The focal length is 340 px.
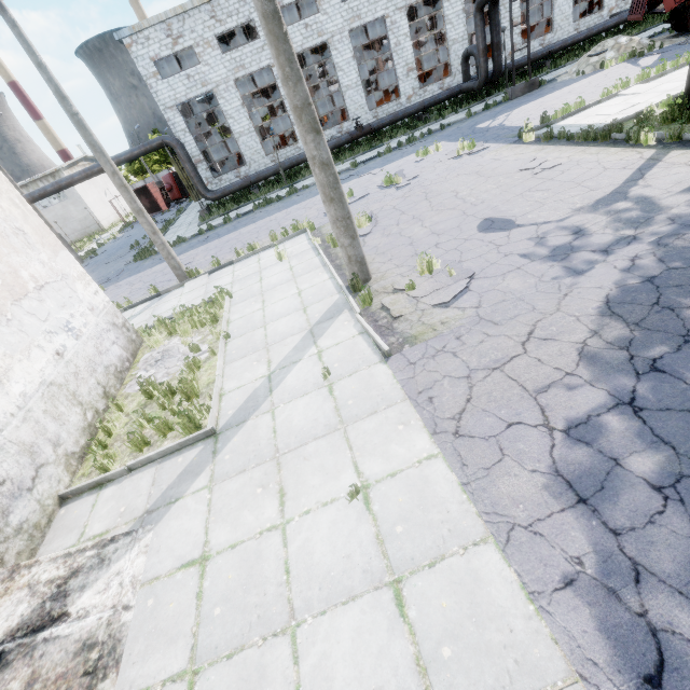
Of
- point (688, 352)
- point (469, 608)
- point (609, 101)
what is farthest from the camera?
point (609, 101)

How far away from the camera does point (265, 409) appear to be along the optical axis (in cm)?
570

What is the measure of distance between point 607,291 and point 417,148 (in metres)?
16.6

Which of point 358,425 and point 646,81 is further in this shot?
point 646,81

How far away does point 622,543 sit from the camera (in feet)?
9.21

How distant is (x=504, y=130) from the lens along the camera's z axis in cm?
1506

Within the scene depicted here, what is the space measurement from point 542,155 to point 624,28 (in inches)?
1064

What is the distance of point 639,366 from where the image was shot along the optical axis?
158 inches

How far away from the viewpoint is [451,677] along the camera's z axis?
2.54 meters

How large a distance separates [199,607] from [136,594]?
94cm

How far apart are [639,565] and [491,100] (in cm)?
2775

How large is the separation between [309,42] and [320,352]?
93.5 feet

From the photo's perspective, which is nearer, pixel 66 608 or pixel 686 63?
pixel 66 608

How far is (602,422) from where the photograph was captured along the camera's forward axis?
3.64 m

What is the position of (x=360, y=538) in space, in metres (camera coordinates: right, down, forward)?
(0.16, 1.99, 3.55)

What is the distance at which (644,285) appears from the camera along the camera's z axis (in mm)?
4988

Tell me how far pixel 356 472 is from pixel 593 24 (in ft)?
138

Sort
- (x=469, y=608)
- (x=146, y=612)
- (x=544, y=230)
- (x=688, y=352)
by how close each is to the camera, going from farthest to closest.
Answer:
(x=544, y=230), (x=688, y=352), (x=146, y=612), (x=469, y=608)

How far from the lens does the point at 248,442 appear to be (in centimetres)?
521

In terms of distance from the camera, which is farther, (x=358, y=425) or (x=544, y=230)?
(x=544, y=230)

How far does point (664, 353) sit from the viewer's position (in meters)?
4.03

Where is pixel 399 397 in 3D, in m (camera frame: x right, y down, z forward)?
(0.77, 0.74, 4.89)

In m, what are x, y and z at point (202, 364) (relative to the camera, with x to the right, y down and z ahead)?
(-3.11, 0.43, 7.51)
